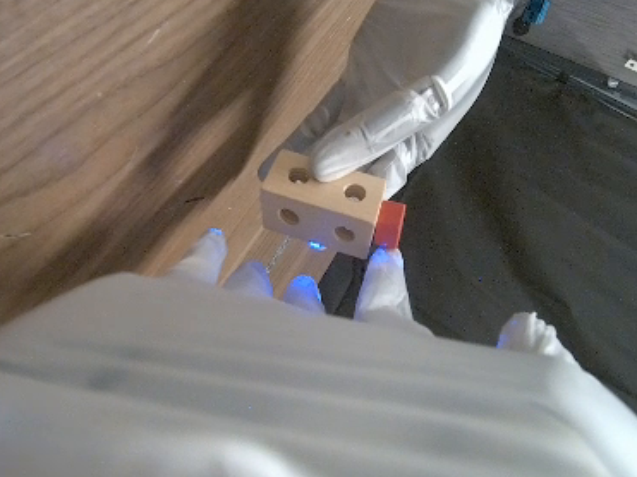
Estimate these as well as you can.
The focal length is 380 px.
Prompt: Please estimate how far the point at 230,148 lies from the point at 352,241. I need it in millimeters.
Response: 135 mm

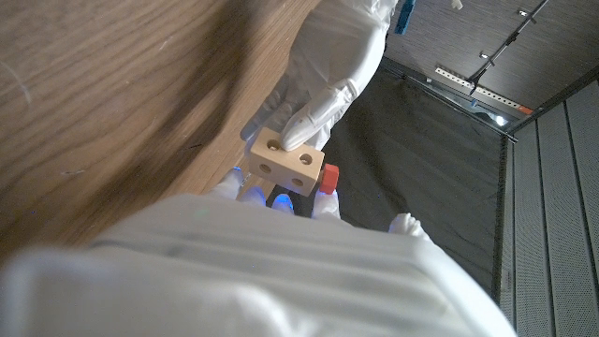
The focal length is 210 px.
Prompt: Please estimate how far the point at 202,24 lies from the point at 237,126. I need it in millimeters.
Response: 141 mm

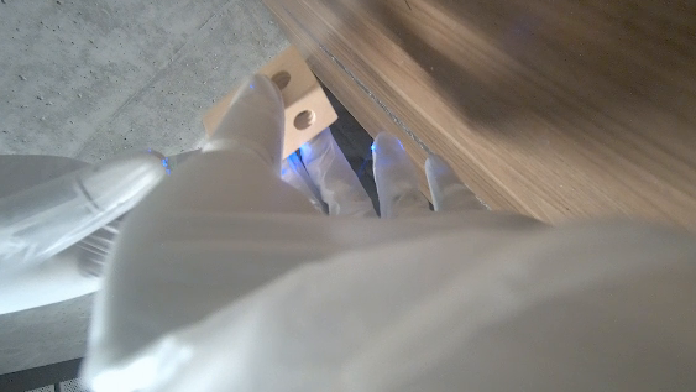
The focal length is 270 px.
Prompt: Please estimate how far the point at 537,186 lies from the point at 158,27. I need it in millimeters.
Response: 751 mm

